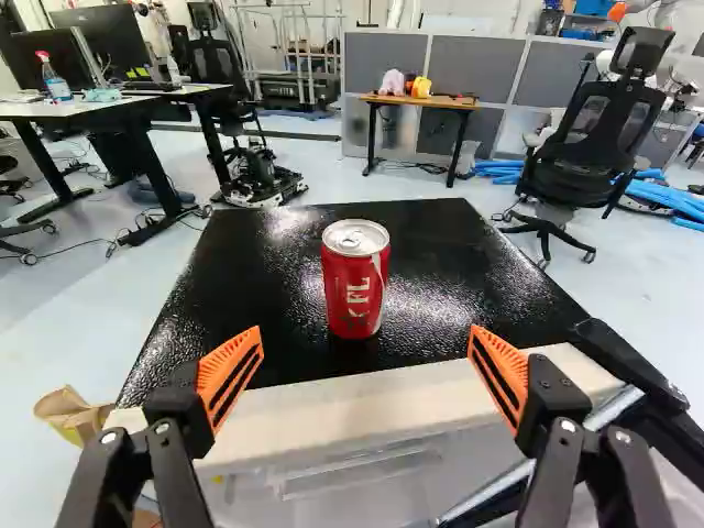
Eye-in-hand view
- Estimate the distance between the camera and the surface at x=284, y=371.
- about 0.23 m
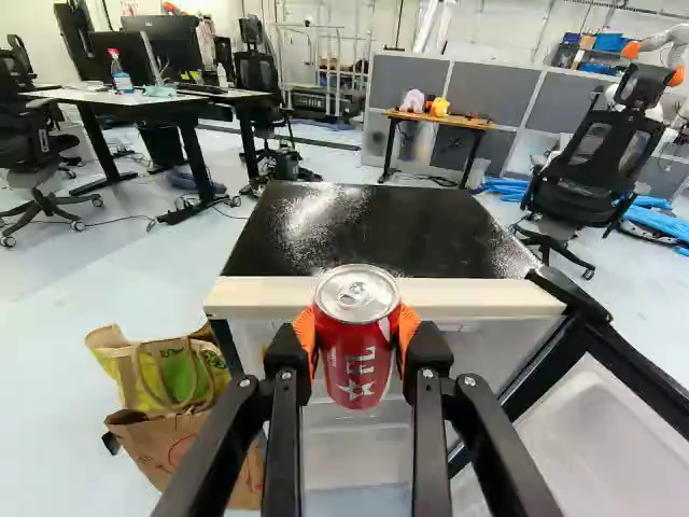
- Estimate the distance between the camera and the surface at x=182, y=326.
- about 1.19 m
